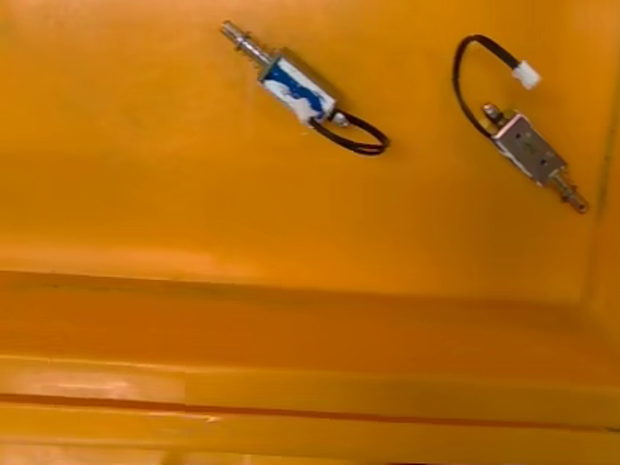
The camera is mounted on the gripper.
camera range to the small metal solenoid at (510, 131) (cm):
23.1
